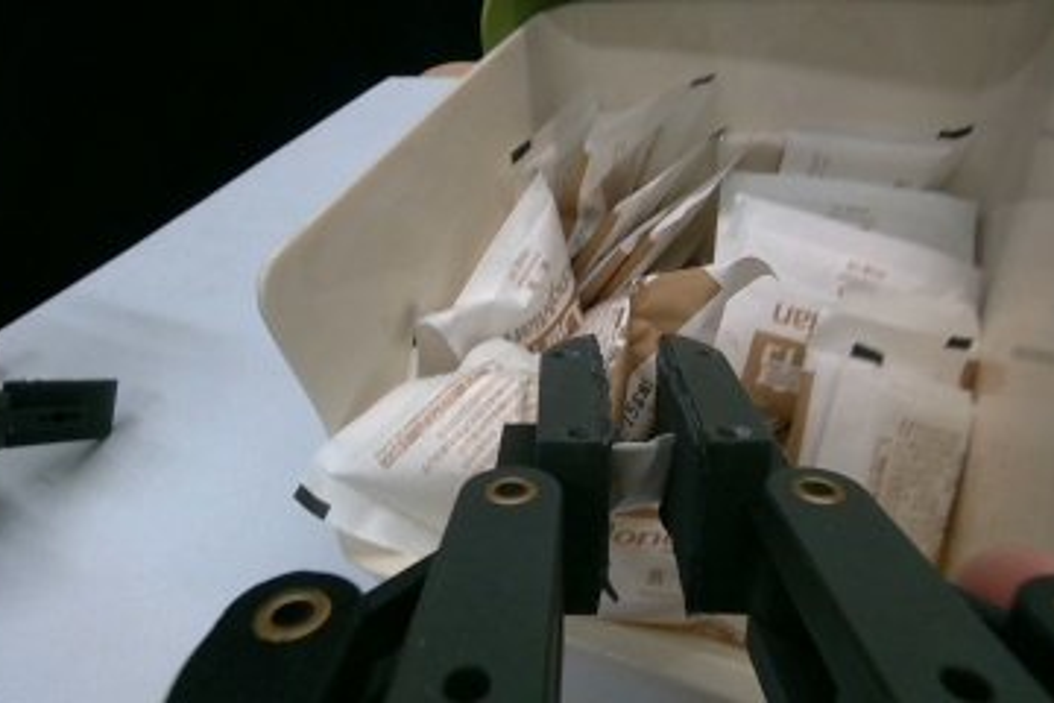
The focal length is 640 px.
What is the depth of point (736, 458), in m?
0.074
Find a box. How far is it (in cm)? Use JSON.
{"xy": [923, 62], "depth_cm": 15.7}
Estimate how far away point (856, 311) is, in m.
0.135
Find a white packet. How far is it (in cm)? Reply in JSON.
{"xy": [879, 156], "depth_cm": 17.1}
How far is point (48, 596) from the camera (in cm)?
20.8
